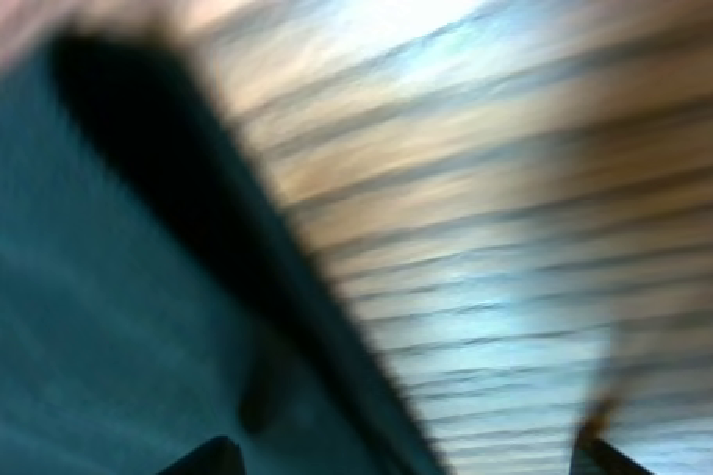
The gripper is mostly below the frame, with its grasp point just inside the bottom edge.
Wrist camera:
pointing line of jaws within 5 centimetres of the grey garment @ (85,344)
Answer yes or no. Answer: No.
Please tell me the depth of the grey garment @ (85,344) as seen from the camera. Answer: 11.3 centimetres.
